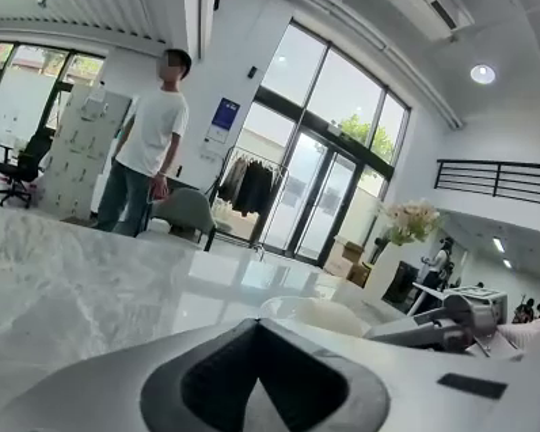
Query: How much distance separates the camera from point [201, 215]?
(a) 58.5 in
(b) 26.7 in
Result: (a) 58.5 in
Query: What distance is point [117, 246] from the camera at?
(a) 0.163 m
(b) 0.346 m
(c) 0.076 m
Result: (b) 0.346 m
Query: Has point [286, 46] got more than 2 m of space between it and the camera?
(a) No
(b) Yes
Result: (b) Yes
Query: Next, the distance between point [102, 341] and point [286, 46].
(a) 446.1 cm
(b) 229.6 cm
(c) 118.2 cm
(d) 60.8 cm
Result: (a) 446.1 cm
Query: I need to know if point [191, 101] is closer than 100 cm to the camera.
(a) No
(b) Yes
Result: (a) No
